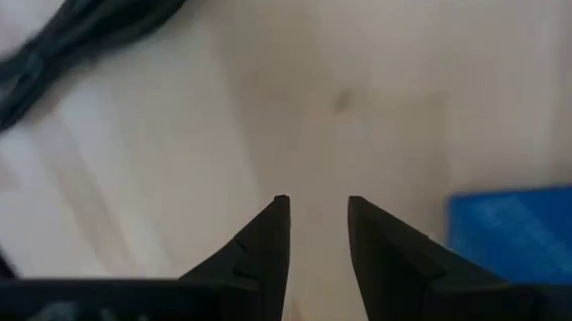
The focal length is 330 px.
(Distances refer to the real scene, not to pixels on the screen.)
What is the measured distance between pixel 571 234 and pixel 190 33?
0.566ft

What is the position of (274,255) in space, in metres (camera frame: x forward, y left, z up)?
(0.067, 0.002, -0.019)

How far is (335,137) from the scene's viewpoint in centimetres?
14.5

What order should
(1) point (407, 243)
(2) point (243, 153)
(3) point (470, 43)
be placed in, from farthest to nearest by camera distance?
(2) point (243, 153)
(3) point (470, 43)
(1) point (407, 243)

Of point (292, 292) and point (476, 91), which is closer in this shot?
point (476, 91)

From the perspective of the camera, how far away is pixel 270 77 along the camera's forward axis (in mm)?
136

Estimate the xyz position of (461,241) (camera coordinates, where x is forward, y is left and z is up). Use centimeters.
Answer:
(14.8, -8.0, -3.7)

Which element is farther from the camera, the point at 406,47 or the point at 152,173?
the point at 152,173

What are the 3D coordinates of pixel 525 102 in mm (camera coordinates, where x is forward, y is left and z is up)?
(132, -99, 24)

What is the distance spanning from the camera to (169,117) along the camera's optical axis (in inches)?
5.82

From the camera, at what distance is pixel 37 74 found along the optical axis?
0.450ft

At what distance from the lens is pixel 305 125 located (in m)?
0.14

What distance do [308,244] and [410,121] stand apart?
0.266 ft

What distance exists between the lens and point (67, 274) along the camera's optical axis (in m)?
0.20

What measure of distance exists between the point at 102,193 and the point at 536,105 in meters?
0.20

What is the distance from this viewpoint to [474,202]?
0.476 feet

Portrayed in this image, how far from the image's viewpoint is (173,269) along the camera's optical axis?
18.8cm

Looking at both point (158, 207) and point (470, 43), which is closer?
point (470, 43)

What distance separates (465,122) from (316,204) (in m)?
0.08

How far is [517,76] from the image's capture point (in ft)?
0.42

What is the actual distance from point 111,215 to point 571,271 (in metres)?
0.21

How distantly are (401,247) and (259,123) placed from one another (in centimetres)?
9.2

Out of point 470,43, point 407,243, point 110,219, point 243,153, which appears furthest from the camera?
point 110,219
